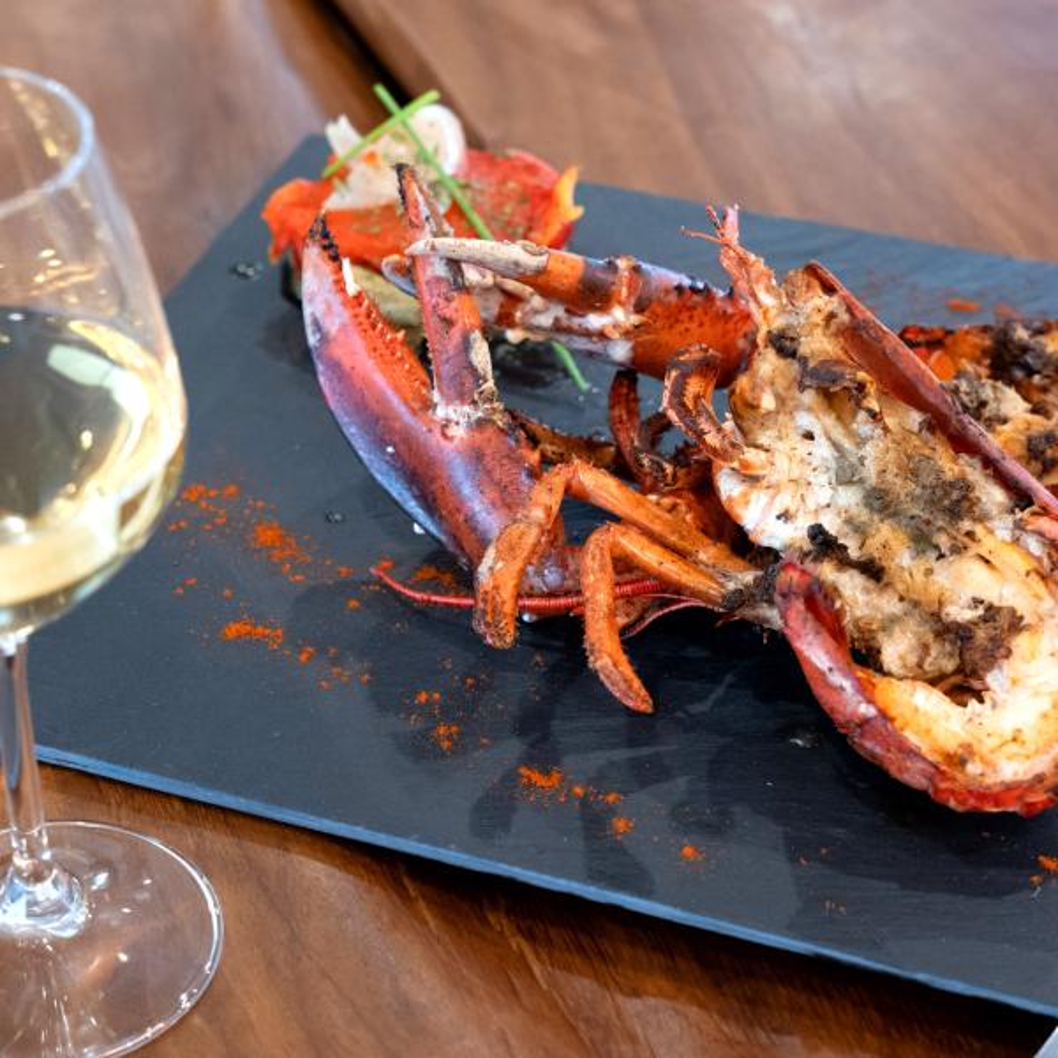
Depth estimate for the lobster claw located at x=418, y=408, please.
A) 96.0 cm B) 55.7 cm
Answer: B
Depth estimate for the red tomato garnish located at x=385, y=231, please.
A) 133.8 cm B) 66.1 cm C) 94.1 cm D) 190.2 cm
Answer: B
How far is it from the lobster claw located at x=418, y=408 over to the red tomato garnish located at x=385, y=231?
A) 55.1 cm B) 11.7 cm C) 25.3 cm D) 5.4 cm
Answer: B
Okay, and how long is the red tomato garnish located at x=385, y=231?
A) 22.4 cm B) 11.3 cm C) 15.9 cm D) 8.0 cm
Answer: D
